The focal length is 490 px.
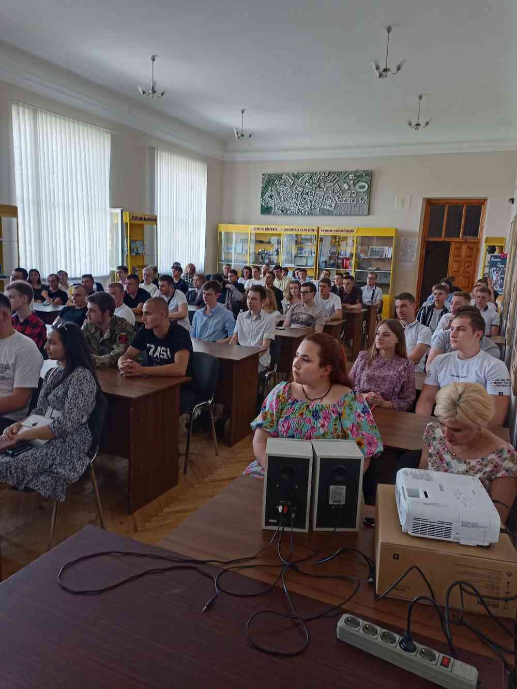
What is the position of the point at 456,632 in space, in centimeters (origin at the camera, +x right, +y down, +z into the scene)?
(45, 66, 111)

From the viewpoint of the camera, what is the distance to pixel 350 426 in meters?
1.96

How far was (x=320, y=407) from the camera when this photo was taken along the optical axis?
198cm

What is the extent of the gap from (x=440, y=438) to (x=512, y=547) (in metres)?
0.74

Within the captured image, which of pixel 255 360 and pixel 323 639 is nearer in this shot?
pixel 323 639

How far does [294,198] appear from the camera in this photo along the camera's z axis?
1202 cm

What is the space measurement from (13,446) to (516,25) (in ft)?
20.6

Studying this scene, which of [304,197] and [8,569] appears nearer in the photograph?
[8,569]

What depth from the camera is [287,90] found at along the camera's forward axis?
7.88m

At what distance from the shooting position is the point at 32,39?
20.8 ft

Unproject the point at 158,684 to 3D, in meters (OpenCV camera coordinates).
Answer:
(-0.19, 0.64, 0.91)

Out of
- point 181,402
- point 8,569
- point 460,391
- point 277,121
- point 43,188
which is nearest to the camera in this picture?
point 460,391

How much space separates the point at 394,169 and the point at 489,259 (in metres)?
3.27

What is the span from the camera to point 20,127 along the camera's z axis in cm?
707

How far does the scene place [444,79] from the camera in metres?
7.03

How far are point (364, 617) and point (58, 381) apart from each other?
1960mm

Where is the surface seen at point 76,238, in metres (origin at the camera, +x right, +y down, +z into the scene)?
(-3.12, -1.82, 8.33)

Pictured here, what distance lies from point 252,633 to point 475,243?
437 inches

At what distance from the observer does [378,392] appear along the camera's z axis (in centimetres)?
318

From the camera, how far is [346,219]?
1155 cm

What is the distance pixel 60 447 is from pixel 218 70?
6512 millimetres

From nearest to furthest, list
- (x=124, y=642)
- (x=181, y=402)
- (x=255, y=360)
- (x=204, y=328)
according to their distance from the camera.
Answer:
(x=124, y=642)
(x=181, y=402)
(x=255, y=360)
(x=204, y=328)
